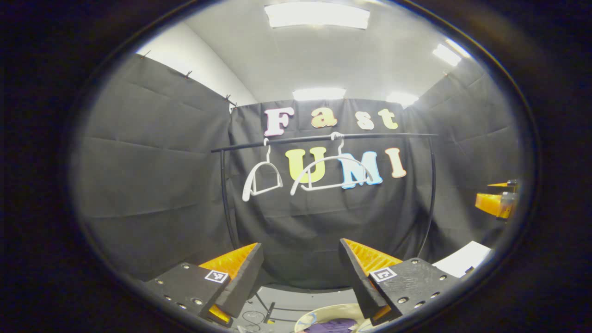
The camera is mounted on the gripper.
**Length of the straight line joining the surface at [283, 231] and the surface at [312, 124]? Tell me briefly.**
roughly 115.9 centimeters

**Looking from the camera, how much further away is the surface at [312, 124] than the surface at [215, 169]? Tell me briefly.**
by 21.8 centimeters

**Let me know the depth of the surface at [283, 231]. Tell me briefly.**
Roughly 108.8 centimeters.

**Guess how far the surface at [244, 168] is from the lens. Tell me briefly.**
130.9 centimeters.

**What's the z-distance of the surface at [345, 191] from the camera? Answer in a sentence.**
It's roughly 113.3 centimeters from the lens.

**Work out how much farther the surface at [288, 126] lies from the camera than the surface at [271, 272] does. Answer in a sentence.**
The surface at [288, 126] sits 41.6 centimeters further back.

